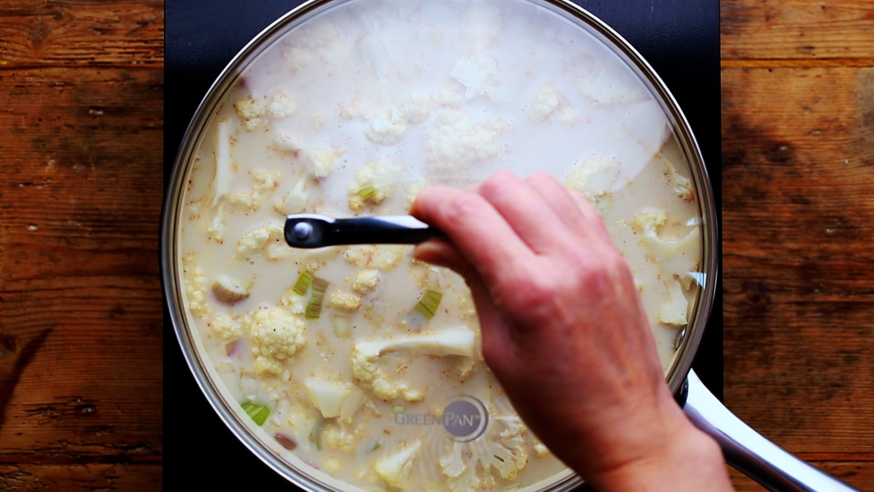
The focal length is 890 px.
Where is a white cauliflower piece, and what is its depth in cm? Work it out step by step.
Position in the image: (410, 344)
Edge pixels: (355, 376), (475, 334)
Size in the image = √((475 − 355)² + (376 − 334)²) = 127 px
True size ≈ 6.6 cm
Depth = focal length × true size ÷ size in the image = 890 × 6.6 ÷ 127 = 46.3 cm
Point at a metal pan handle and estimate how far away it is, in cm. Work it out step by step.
Position in the image: (752, 447)
Edge pixels: (680, 394), (851, 490)
Size in the image = √((851 − 680)² + (490 − 394)²) = 196 px
True size ≈ 9.9 cm
Depth = focal length × true size ÷ size in the image = 890 × 9.9 ÷ 196 = 45.0 cm
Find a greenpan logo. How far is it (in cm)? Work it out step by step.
Position in the image: (453, 418)
Edge pixels: (394, 418), (488, 418)
Size in the image = 488 − 394 = 94 px
True size ≈ 4.9 cm
Depth = focal length × true size ÷ size in the image = 890 × 4.9 ÷ 94 = 46.4 cm
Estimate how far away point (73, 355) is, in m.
0.587
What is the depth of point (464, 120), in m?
0.465
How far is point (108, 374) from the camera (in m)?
0.584
